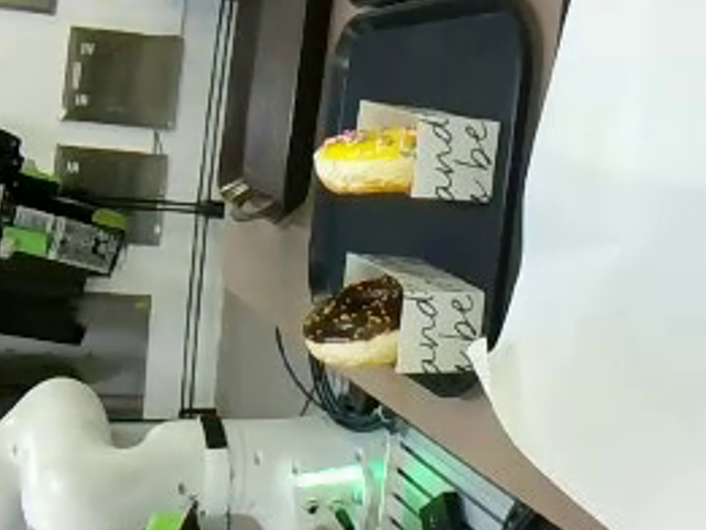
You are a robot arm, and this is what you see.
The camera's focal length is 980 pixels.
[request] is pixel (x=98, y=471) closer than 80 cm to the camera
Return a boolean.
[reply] false
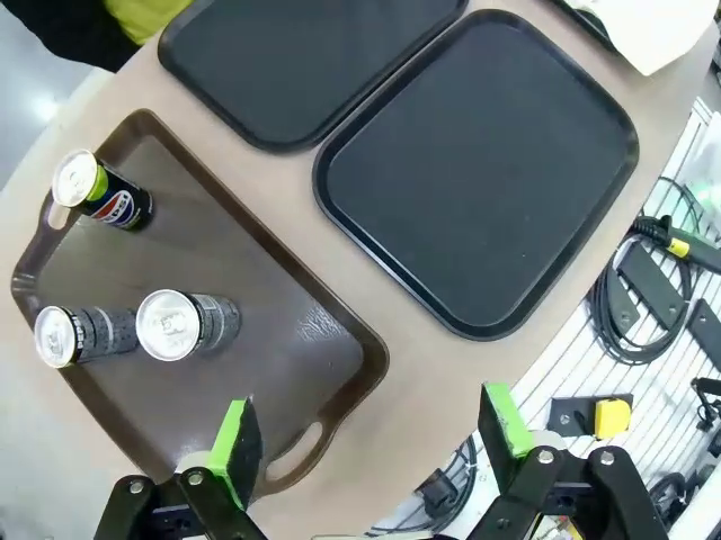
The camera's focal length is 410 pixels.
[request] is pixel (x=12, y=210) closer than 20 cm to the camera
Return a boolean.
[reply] false
